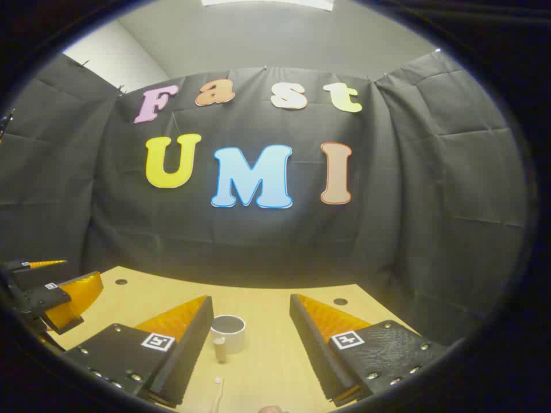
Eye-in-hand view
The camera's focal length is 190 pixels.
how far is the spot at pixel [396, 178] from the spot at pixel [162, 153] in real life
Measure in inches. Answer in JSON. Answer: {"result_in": 42.6}
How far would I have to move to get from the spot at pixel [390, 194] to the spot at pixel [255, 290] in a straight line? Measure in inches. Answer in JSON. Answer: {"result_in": 27.6}
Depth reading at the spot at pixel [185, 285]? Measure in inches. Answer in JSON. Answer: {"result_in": 22.6}
